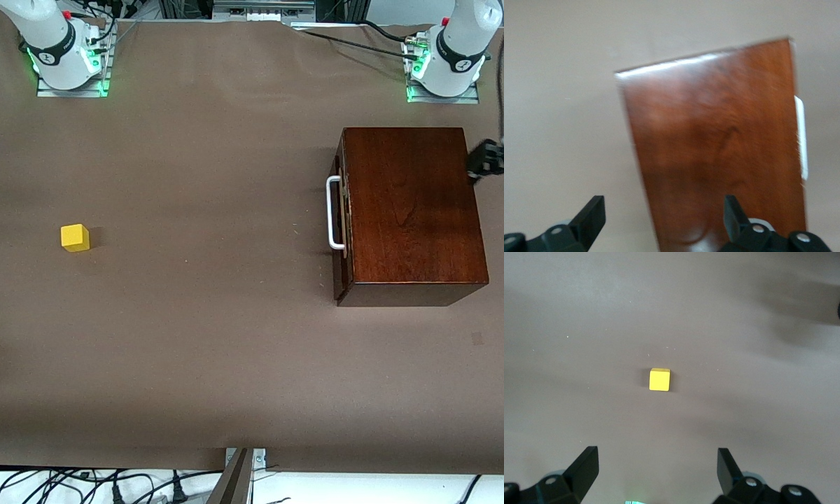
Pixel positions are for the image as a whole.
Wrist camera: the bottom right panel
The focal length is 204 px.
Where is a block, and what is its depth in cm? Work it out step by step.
Position in the image: (660, 379)
Opposite edges: (649, 378), (670, 380)
Apparent size = √((670 - 649)² + (380 - 378)²) = 21 px
Physical size ≈ 5.2 cm
Depth = focal length · physical size / apparent size = 204 · 5.2 / 21 = 50.5 cm
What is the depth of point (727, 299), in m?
0.520
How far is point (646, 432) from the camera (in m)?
0.601
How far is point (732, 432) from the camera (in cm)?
60.3
